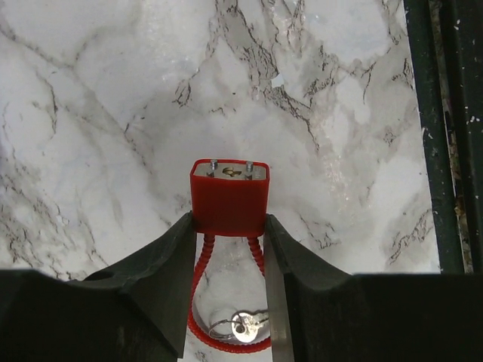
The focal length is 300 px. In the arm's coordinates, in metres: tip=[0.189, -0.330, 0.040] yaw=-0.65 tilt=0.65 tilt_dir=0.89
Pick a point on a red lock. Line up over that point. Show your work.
Red lock: pixel (229, 188)
Spot straight below the gripper: (230, 221)
Error right in the image ≈ 0.000 m
Error up in the image ≈ 0.023 m
Image right, in the arm's axes = (cos(yaw), sin(yaw)) = (cos(-0.65), sin(-0.65)) = (0.796, -0.605)
Image up, in the arm's axes = (-sin(yaw), cos(yaw)) = (0.605, 0.796)
Move = error right × image right + error up × image up = 0.000 × (0.796, -0.605) + 0.023 × (0.605, 0.796) = (0.014, 0.018) m
New position = tip + move = (0.189, -0.330) + (0.014, 0.018) = (0.203, -0.312) m
Length of the move = √(0.014² + 0.018²) = 0.023 m
Lined up before moving (within 0.02 m)? 0.023 ≥ 0.02, so no
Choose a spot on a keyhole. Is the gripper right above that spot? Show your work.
Keyhole: pixel (229, 171)
Spot straight below the gripper: (230, 221)
Error right in the image ≈ 0.000 m
Error up in the image ≈ 0.029 m
Image right, in the arm's axes = (cos(yaw), sin(yaw)) = (cos(-0.65), sin(-0.65)) = (0.796, -0.605)
Image up, in the arm's axes = (-sin(yaw), cos(yaw)) = (0.605, 0.796)
Move = error right × image right + error up × image up = 0.000 × (0.796, -0.605) + 0.029 × (0.605, 0.796) = (0.018, 0.023) m
New position = tip + move = (0.189, -0.330) + (0.018, 0.023) = (0.207, -0.307) m
Length of the move = √(0.018² + 0.023²) = 0.029 m
Lined up (within 0.02 m)? 0.029 ≥ 0.02, so no
